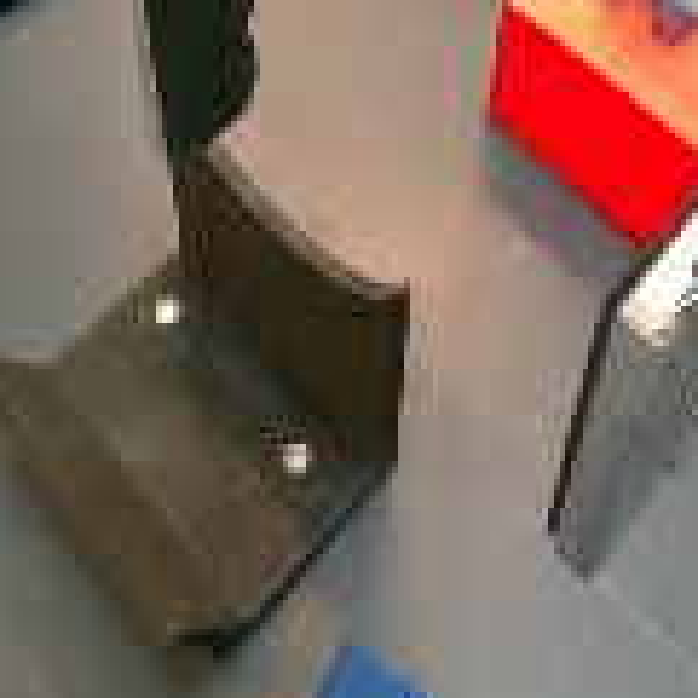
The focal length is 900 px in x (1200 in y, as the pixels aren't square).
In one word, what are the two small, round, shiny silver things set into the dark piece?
Screws
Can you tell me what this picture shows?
A dark angled piece with two shiny screws sits on a grey surface, with a bright red and orange object, part of a grey and white device, and a bit of something blue around the edges.
From where this photo was taken, how far away is the point at (562,689)?
300 millimeters.
Find the depth of the fixture at (199,435).
339 millimeters.
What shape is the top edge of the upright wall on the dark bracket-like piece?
A concave curve
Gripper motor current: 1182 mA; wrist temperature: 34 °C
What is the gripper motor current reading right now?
1182 mA
